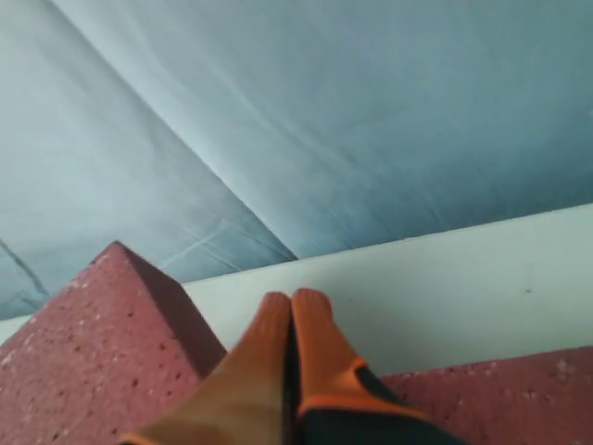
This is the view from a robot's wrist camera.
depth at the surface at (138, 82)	9.1 inches
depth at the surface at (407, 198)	11.4 inches
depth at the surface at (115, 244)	7.7 inches
